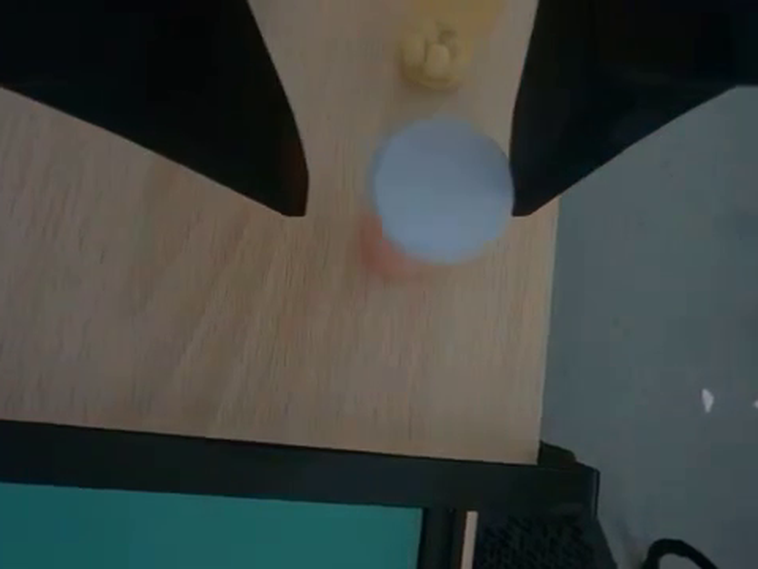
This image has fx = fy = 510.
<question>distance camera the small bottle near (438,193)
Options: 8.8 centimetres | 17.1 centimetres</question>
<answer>8.8 centimetres</answer>
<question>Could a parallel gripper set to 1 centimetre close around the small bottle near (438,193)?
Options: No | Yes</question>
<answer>No</answer>
